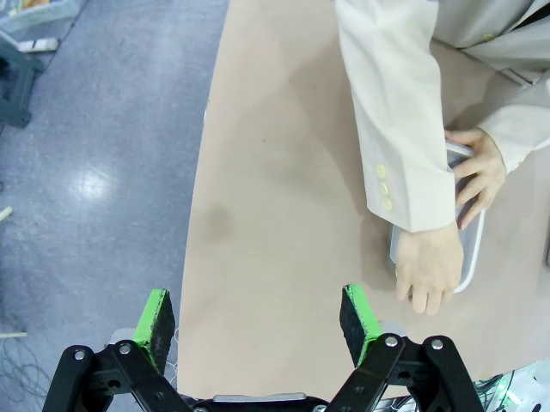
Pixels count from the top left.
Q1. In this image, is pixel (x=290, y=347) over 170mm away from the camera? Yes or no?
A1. Yes.

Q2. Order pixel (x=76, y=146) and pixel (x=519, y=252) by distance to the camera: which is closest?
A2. Pixel (x=519, y=252).

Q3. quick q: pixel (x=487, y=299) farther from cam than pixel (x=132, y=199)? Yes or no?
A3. No.

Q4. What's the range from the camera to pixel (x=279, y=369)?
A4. 407mm.

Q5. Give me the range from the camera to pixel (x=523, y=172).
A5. 428mm.

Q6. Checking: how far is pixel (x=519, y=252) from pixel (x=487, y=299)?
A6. 110mm.

